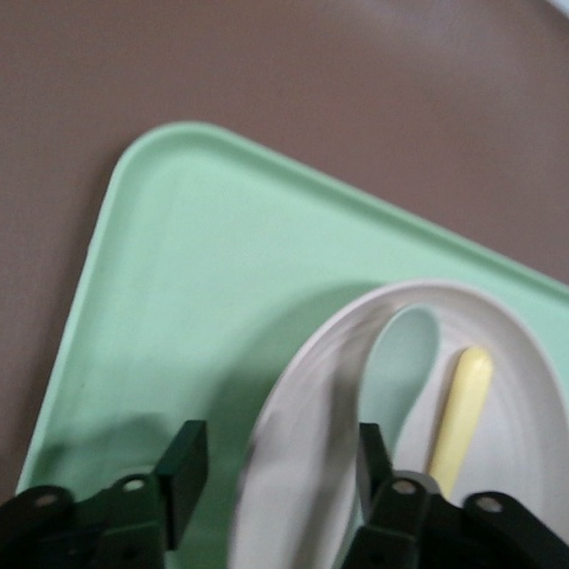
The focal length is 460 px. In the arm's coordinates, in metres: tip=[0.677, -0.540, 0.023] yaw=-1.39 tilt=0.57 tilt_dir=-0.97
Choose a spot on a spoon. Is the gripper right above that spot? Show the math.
Spoon: at (403, 356)
Going straight down, the gripper lands at: (266, 456)
Gap right in the picture ~ 0.069 m
Gap up in the picture ~ 0.036 m
Picture right, in the arm's axes = (cos(yaw), sin(yaw)) = (cos(-1.39), sin(-1.39)) = (0.180, -0.984)
Picture up, in the arm's axes = (-sin(yaw), cos(yaw)) = (0.984, 0.180)
Move = gap right * picture right + gap up * picture up = 0.069 * (0.180, -0.984) + 0.036 * (0.984, 0.180) = (0.048, -0.061) m
Target = tip + move = (0.677, -0.540) + (0.048, -0.061) = (0.725, -0.601) m
Distance to move = sqrt(0.048**2 + (-0.061)**2) = 0.078 m
Lined up (within 0.02 m)? 0.078 >= 0.02, so no
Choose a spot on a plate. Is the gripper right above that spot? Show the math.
Plate: at (532, 438)
Going straight down, the gripper lands at: (266, 456)
Gap right in the picture ~ 0.158 m
Gap up in the picture ~ -0.011 m (as if seen from straight overhead; perspective puts the point's pixel above the landing spot)
Picture right, in the arm's axes = (cos(yaw), sin(yaw)) = (cos(-1.39), sin(-1.39)) = (0.180, -0.984)
Picture up, in the arm's axes = (-sin(yaw), cos(yaw)) = (0.984, 0.180)
Move = gap right * picture right + gap up * picture up = 0.158 * (0.180, -0.984) + (-0.011) * (0.984, 0.180) = (0.018, -0.157) m
Target = tip + move = (0.677, -0.540) + (0.018, -0.157) = (0.695, -0.697) m
Distance to move = sqrt(0.018**2 + (-0.157)**2) = 0.158 m
Lined up (within 0.02 m)? 0.158 >= 0.02, so no
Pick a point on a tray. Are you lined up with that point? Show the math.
Tray: at (200, 272)
Going straight down, the gripper lands at: (266, 456)
Gap right in the picture ~ -0.024 m
Gap up in the picture ~ 0.070 m
Picture right, in the arm's axes = (cos(yaw), sin(yaw)) = (cos(-1.39), sin(-1.39)) = (0.180, -0.984)
Picture up, in the arm's axes = (-sin(yaw), cos(yaw)) = (0.984, 0.180)
Move = gap right * picture right + gap up * picture up = -0.024 * (0.180, -0.984) + 0.070 * (0.984, 0.180) = (0.065, 0.036) m
Target = tip + move = (0.677, -0.540) + (0.065, 0.036) = (0.742, -0.504) m
Distance to move = sqrt(0.065**2 + 0.036**2) = 0.074 m
Lined up (within 0.02 m)? 0.074 >= 0.02, so no
